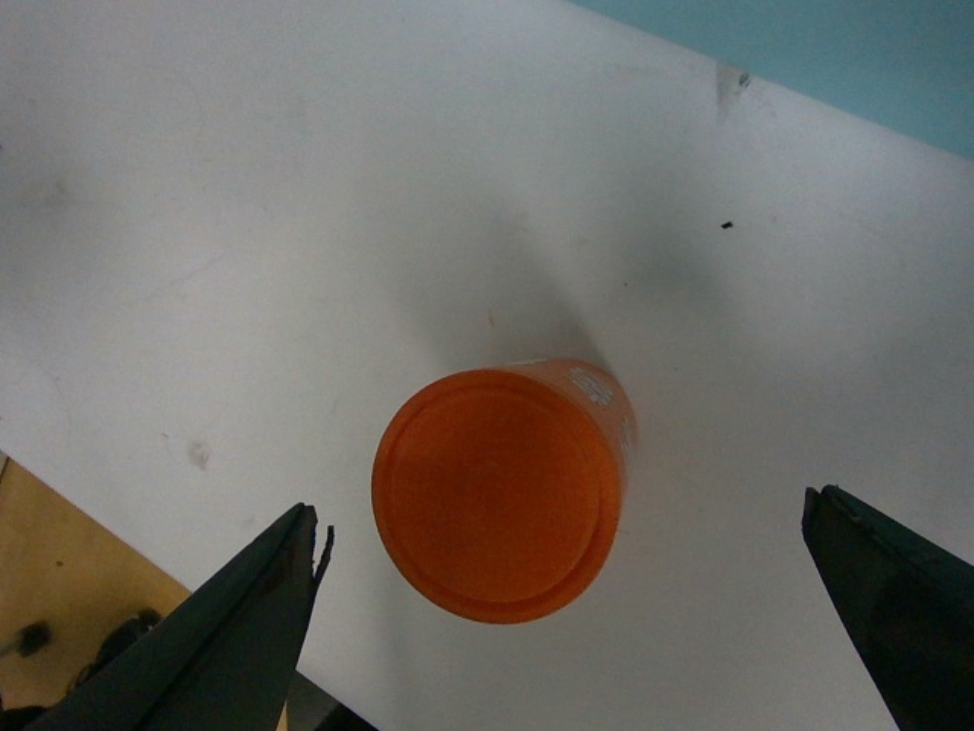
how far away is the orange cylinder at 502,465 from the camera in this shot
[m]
0.104 m
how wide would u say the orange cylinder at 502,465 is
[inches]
1.8 in
